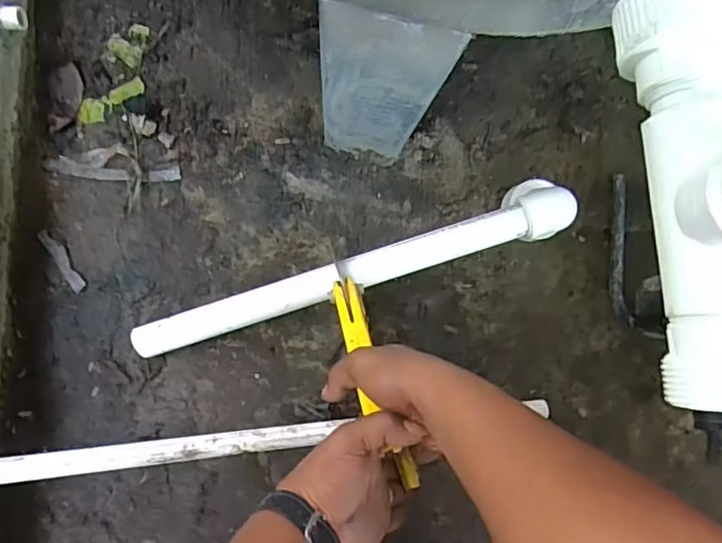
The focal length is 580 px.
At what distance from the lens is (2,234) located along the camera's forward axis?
54.5 cm

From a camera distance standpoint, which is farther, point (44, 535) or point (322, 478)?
point (44, 535)

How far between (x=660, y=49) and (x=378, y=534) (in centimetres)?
36.8

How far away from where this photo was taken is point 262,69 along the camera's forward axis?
0.636 m

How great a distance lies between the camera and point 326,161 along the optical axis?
62.6 cm

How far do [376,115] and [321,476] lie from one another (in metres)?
0.328

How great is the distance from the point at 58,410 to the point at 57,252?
15.7 centimetres

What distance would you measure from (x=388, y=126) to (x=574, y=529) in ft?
1.301

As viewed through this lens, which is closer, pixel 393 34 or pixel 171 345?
pixel 393 34

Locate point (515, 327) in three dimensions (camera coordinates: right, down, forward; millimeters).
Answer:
(166, 60, 625)

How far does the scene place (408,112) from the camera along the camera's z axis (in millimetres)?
539

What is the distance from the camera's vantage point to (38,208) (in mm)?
596

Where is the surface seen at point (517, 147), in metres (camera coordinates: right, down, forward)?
(0.174, -0.138, 0.646)

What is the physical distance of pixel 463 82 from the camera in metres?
0.646

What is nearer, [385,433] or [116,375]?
[385,433]

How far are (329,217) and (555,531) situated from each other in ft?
1.328

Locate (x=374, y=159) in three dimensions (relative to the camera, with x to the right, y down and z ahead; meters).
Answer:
(0.015, -0.121, 0.626)

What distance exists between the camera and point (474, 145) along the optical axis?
641 mm

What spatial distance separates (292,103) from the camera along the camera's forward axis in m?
0.633

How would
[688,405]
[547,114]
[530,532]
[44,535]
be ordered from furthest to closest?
[547,114] → [44,535] → [530,532] → [688,405]

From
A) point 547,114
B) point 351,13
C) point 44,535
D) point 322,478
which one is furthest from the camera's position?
point 547,114

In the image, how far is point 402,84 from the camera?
1.653 feet

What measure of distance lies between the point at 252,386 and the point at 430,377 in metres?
0.263
